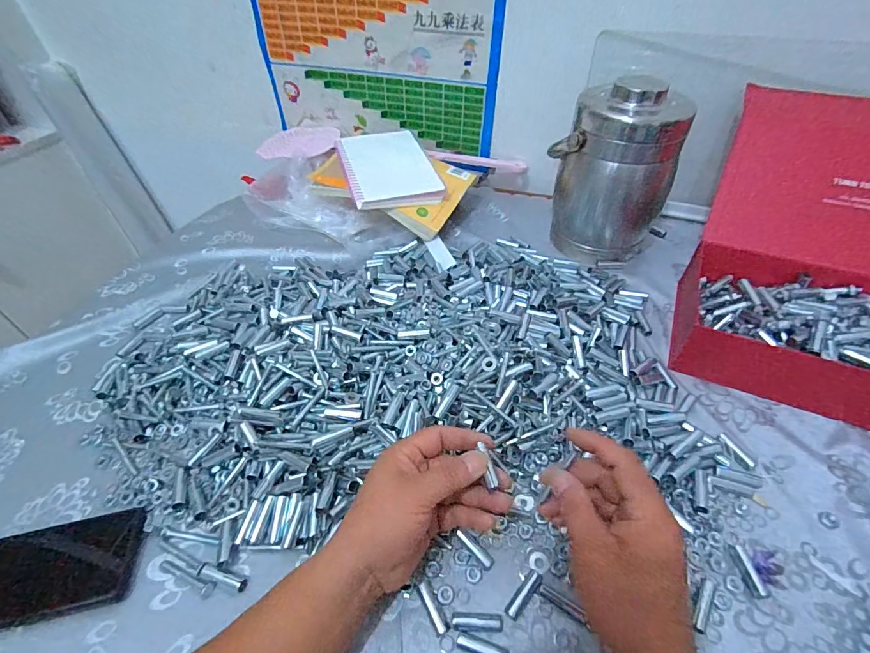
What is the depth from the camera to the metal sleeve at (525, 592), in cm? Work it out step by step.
Opposite edges: (538, 572), (509, 618)
Actual size parallel to the image plane ≈ 4.4 cm
Size in the image = √((538 − 509)² + (618 − 572)²) = 54 px
Focal length ≈ 410 px
Depth = focal length × actual size / size in the image = 410 × 4.4 / 54 = 33.4 cm
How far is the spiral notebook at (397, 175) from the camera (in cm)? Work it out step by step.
Opposite edges: (345, 177), (440, 178)
Actual size parallel to the image plane ≈ 16.5 cm
Size in the image = √((440 − 345)² + (178 − 177)²) = 95 px
Depth = focal length × actual size / size in the image = 410 × 16.5 / 95 = 71.2 cm
